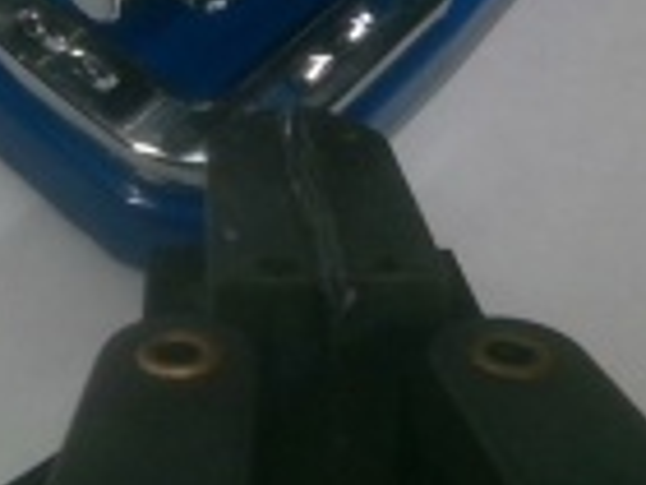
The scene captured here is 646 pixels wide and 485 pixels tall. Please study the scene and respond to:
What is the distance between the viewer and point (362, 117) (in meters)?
0.120

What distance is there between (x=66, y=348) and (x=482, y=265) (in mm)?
51

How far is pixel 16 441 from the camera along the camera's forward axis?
104 mm

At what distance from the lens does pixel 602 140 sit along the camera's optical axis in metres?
0.140

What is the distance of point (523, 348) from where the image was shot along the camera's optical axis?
0.243ft

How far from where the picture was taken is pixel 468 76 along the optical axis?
0.460 feet

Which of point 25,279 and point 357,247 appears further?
point 25,279

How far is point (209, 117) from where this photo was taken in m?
0.108

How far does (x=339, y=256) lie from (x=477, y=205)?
0.180ft

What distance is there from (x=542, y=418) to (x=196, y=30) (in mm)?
63

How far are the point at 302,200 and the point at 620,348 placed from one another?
56mm

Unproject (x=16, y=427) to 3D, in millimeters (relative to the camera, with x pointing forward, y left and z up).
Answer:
(105, 32, -19)

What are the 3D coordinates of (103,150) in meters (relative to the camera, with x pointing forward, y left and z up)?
(0.110, 0.025, 0.010)

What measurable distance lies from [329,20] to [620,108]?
0.157 ft

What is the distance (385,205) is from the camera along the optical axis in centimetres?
8.4

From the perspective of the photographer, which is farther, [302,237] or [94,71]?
[94,71]

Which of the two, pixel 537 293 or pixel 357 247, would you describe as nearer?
pixel 357 247

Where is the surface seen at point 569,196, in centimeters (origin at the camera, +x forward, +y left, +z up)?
(13.4, -3.1, 0.6)

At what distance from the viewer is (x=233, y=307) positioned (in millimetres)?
76

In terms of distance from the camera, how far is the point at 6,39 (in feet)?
0.353
